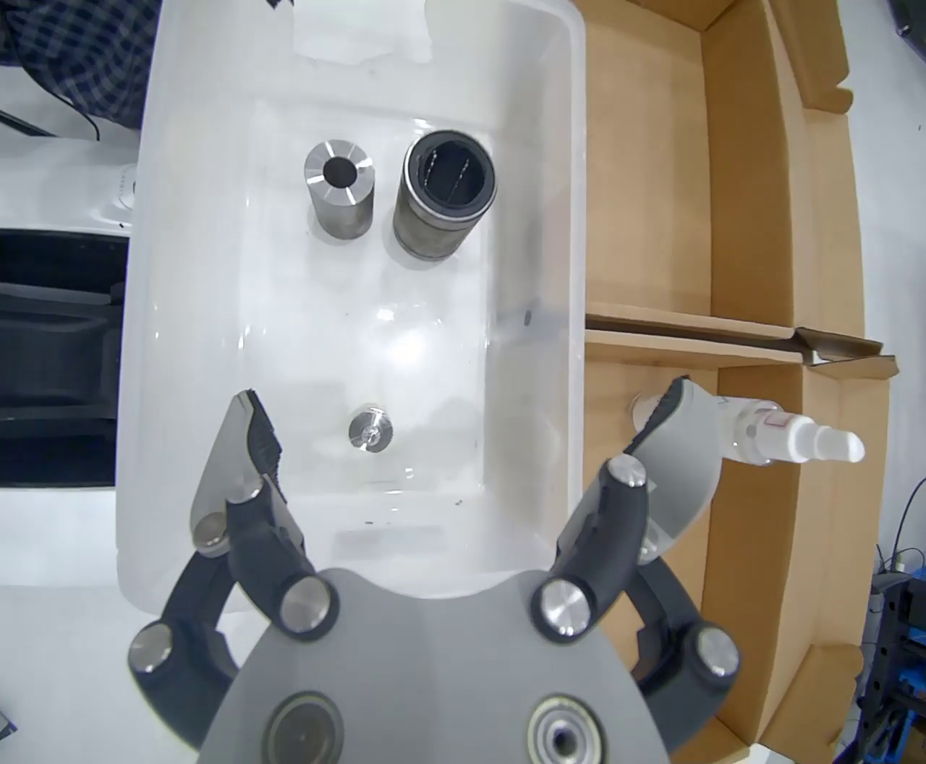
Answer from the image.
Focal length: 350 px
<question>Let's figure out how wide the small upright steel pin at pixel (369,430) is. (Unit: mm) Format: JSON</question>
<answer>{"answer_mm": 26}</answer>
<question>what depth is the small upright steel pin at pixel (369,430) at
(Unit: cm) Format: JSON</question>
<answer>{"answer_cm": 19.5}</answer>
